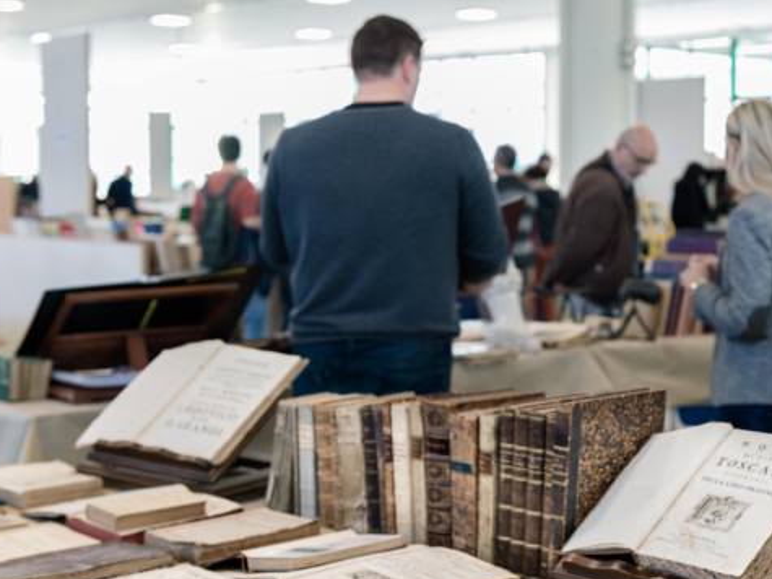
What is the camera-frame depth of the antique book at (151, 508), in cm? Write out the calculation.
Edges: (85, 519), (205, 498)
Physical size parallel to the image plane ≈ 17.9 cm
Size in pixels = sqrt((205 - 85)^2 + (519 - 498)^2) = 122 px
Focal length ≈ 1360 px
Depth = focal length * physical size / size in pixels = 1360 * 17.9 / 122 = 199.5 cm
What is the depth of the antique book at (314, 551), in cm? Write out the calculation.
Edges: (245, 568), (399, 535)
Physical size parallel to the image plane ≈ 20.8 cm
Size in pixels = sqrt((399 - 245)^2 + (568 - 535)^2) = 157 px
Depth = focal length * physical size / size in pixels = 1360 * 20.8 / 157 = 180.2 cm
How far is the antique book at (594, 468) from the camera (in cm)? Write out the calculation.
Edges: (665, 393), (542, 543)
Physical size parallel to the image plane ≈ 24.6 cm
Size in pixels = sqrt((665 - 542)^2 + (543 - 393)^2) = 194 px
Depth = focal length * physical size / size in pixels = 1360 * 24.6 / 194 = 172.5 cm
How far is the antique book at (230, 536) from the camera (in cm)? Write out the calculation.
Edges: (143, 540), (318, 525)
Physical size parallel to the image plane ≈ 24.3 cm
Size in pixels = sqrt((318 - 143)^2 + (540 - 525)^2) = 176 px
Depth = focal length * physical size / size in pixels = 1360 * 24.3 / 176 = 187.8 cm
